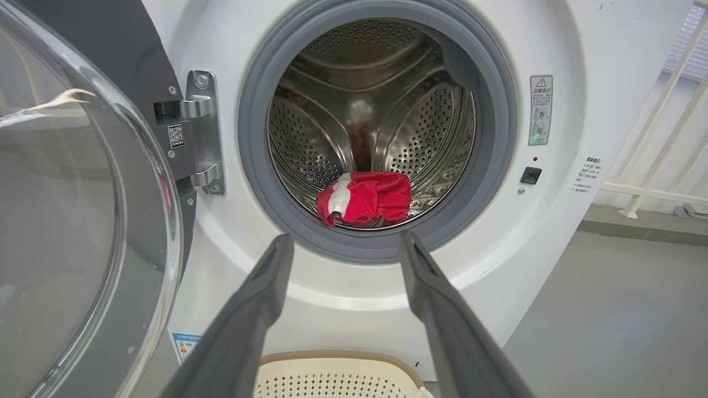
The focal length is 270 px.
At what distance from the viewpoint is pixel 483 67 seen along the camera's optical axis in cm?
26.6

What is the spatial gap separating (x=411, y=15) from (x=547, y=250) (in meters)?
0.345

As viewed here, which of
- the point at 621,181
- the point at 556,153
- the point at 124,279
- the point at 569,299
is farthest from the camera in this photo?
the point at 621,181

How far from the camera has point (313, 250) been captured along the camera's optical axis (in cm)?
36.7

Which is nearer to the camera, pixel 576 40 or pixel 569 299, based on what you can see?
pixel 576 40

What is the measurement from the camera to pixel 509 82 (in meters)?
0.275

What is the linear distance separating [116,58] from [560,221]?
0.473 m

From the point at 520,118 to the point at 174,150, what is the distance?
353mm

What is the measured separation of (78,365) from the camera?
0.572ft

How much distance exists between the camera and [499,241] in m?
0.369

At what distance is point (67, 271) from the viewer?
157 mm

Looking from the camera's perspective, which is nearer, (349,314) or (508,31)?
(508,31)

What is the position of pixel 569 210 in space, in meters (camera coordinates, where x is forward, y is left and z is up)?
(0.334, -0.276, -0.023)

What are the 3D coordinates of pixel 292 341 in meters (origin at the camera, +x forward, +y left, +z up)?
(0.423, 0.097, -0.238)

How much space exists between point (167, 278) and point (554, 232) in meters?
0.424

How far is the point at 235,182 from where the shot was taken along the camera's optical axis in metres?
0.312

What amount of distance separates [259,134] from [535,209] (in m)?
0.355

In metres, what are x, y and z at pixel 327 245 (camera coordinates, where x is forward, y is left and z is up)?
(0.374, 0.036, -0.074)

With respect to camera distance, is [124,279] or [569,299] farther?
[569,299]

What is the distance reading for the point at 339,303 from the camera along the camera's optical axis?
0.398m

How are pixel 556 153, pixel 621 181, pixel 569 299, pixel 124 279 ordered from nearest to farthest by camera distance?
1. pixel 124 279
2. pixel 556 153
3. pixel 569 299
4. pixel 621 181

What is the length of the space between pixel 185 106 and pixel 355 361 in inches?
16.35

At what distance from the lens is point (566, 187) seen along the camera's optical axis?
1.045 ft
